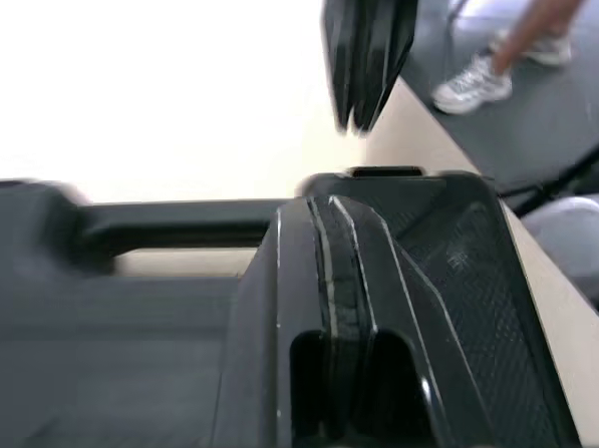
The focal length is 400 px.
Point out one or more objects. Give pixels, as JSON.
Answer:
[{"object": "case", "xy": [130, 370]}]

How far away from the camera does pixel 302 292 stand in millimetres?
60

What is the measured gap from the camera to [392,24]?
0.469ft

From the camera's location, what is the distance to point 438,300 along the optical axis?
0.062 m

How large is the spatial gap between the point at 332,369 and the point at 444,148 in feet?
0.740

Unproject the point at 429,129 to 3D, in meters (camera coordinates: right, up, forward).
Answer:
(0.088, 0.064, 0.266)

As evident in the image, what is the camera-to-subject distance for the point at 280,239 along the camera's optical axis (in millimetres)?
70

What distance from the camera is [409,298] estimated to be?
0.198ft

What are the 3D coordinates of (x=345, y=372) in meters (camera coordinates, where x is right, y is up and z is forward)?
(0.007, -0.022, 0.058)

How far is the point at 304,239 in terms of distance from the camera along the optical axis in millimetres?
70

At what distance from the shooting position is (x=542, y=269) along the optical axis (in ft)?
0.639

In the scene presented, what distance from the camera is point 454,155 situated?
248 mm
